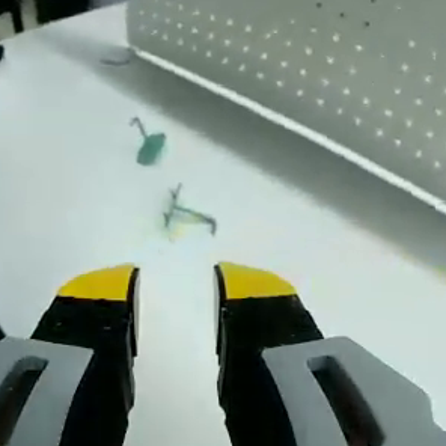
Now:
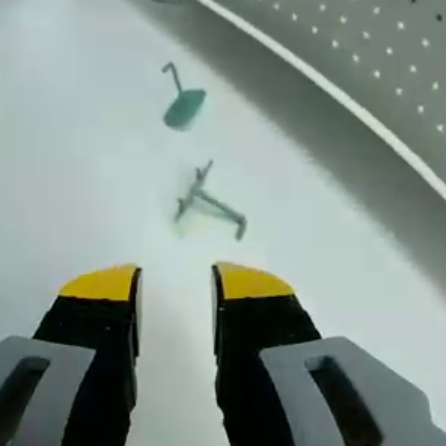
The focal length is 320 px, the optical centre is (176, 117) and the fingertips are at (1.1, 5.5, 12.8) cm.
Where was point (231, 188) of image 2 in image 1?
[201, 200]
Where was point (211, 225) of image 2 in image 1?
[190, 229]
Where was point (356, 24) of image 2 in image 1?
[283, 60]
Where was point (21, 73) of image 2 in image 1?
[13, 142]
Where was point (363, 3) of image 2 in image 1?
[286, 42]
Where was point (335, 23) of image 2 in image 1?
[269, 63]
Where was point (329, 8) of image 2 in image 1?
[257, 50]
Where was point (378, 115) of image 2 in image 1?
[324, 132]
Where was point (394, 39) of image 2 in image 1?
[323, 70]
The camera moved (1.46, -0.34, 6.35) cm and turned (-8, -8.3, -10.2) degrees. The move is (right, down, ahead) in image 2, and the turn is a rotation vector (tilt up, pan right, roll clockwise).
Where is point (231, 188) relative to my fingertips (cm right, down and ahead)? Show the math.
In image 1: (201, 200)
Lens distortion: too large to triangulate
Depth ≈ 20.9 cm
Right of the camera ≈ 3.7 cm
Down from the camera ≈ 4.8 cm
From the fingertips = (right, down, depth) - fingertips = (3.7, 4.8, 20.9) - (1.1, 5.5, 12.8) = (2.6, -0.7, 8.1) cm
Between the fingers? no
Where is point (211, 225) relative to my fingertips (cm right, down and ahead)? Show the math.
In image 1: (190, 229)
Lens distortion: too large to triangulate
Depth ≈ 18.8 cm
Right of the camera ≈ 2.2 cm
Down from the camera ≈ 6.6 cm
From the fingertips = (right, down, depth) - fingertips = (2.2, 6.6, 18.8) - (1.1, 5.5, 12.8) = (1.1, 1.1, 6.0) cm
Between the fingers? no
